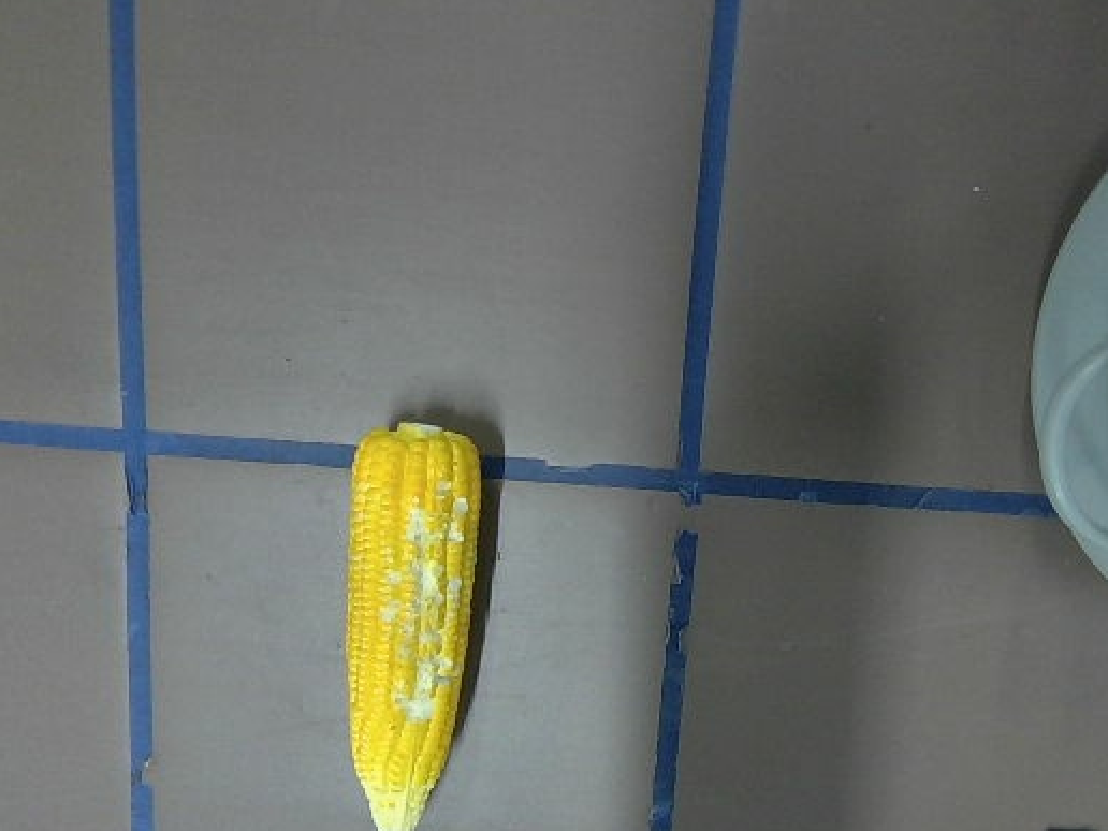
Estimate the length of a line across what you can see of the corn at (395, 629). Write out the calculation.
Physical size ≈ 4.7 cm
Endpoints: (349, 627), (467, 633)
Size in the image = √((467 − 349)² + (633 − 627)²) = 118 px
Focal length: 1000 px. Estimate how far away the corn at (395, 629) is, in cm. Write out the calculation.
Depth = focal length × physical size / size in the image = 1000 × 4.7 / 118 = 39.8 cm
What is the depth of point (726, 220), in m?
0.414
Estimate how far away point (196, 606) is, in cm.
44.2
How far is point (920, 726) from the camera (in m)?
0.458
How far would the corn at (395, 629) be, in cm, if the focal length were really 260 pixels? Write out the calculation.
Depth = focal length × physical size / size in the image = 260 × 4.7 / 118 = 10.4 cm
